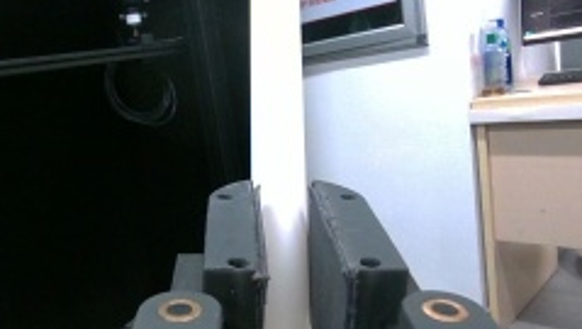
How far does the surface at x=536, y=300 lie from the point of view of this shot?
=> About 1.73m.
Farther one, the surface at x=3, y=166 or the surface at x=420, y=191?
=> The surface at x=420, y=191.
How far would I have to move to get from the surface at x=222, y=274 to the surface at x=122, y=13 in a straight line?
=> About 1.69m.
the surface at x=59, y=147 vs the surface at x=222, y=274, which is further away
=> The surface at x=59, y=147.
What is the Euclidean distance between the surface at x=3, y=166 and the surface at x=59, y=147?
=> About 0.17m.
distance the surface at x=536, y=300 and the surface at x=20, y=169
=> About 1.61m.
the depth at the surface at x=20, y=169?
=> About 1.39m.
